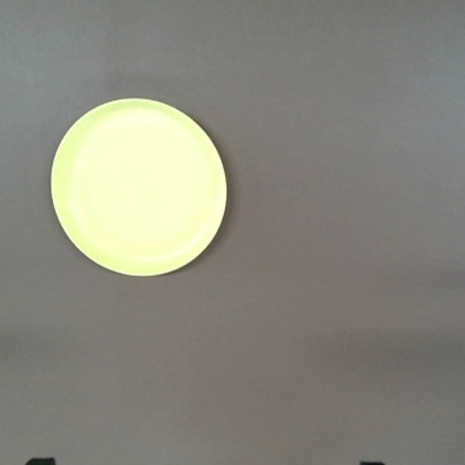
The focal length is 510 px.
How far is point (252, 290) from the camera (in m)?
0.59
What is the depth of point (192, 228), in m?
0.57
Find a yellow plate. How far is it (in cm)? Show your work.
Location: (139, 179)
Endpoints: (139, 100), (139, 274)
Size in pixels = 274 - 100 = 174 px
Physical size ≈ 18.5 cm
Depth = focal length · physical size / size in pixels = 510 · 18.5 / 174 = 54.2 cm
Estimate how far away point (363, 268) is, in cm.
58.2
